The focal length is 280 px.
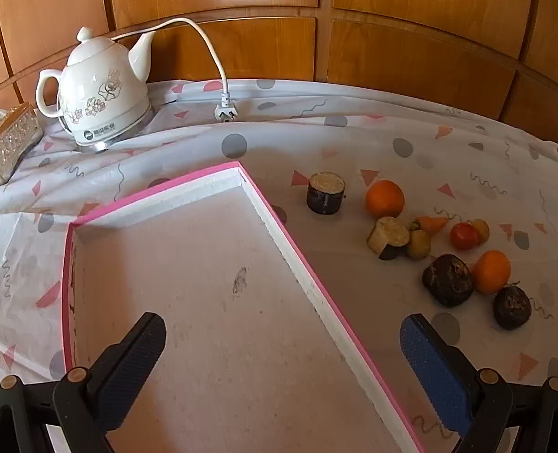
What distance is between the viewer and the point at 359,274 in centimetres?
22.5

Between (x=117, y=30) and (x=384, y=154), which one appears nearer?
(x=384, y=154)

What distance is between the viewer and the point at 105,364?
0.07 meters

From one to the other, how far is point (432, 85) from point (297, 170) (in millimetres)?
331

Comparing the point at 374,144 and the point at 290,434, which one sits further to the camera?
the point at 374,144

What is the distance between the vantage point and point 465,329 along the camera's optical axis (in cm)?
18.6

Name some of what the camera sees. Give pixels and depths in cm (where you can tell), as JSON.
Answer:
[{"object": "small carrot", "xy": [434, 224], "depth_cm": 24.8}, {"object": "glittery tissue box", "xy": [5, 144]}, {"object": "white floral kettle", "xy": [101, 96], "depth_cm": 31.4}, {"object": "pink-rimmed white tray", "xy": [330, 316], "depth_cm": 17.5}, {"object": "tomato", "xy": [464, 236], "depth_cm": 23.4}]

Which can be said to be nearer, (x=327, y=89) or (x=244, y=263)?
(x=244, y=263)

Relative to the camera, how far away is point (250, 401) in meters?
0.15

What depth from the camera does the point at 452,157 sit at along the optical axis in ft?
1.12

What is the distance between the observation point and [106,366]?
6.6 cm

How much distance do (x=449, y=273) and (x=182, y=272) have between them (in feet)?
0.72

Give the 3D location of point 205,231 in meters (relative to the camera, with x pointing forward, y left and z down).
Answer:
(0.249, 0.067, 0.004)

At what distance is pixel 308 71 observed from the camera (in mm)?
428

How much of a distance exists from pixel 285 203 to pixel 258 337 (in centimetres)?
13.6

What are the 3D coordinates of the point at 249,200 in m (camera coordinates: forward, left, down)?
(0.272, 0.029, -0.025)

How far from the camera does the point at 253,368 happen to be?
170 mm

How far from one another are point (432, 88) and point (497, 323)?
0.41 m
